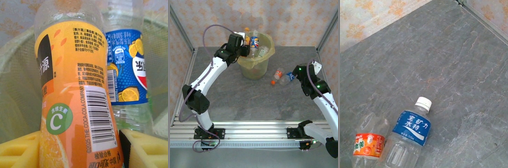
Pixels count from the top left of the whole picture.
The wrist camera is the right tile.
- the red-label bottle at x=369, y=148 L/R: left
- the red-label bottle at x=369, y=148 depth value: 33.4 centimetres
